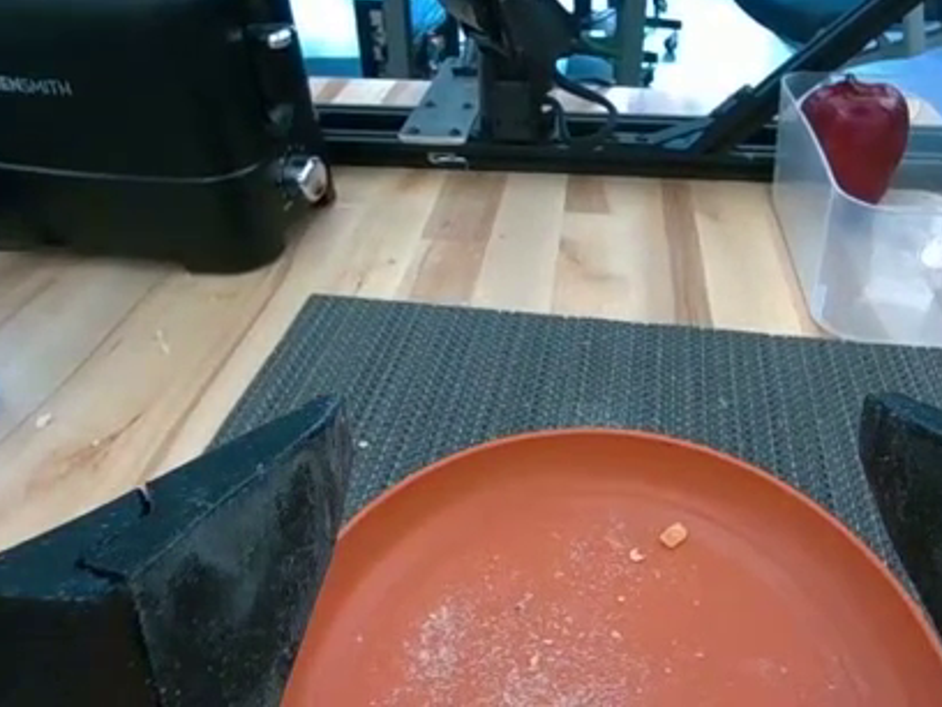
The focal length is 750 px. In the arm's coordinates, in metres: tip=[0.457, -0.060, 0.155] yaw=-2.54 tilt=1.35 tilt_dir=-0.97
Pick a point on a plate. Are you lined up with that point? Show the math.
Plate: pixel (601, 567)
Spot straight below the gripper: below the picture
Gap right in the picture ≈ 0.014 m
Gap up in the picture ≈ 0.092 m
Picture right, in the arm's axes = (cos(yaw), sin(yaw)) = (cos(-2.54), sin(-2.54)) = (-0.824, -0.566)
Picture up, in the arm's axes = (-sin(yaw), cos(yaw)) = (0.566, -0.824)
Move = gap right × picture right + gap up × picture up = 0.014 × (-0.824, -0.566) + 0.092 × (0.566, -0.824) = (0.041, -0.084) m
New position = tip + move = (0.457, -0.060) + (0.041, -0.084) = (0.498, -0.144) m
Length of the move = √(0.041² + (-0.084)²) = 0.093 m
Lined up (within 0.02 m)? 0.093 ≥ 0.02, so no
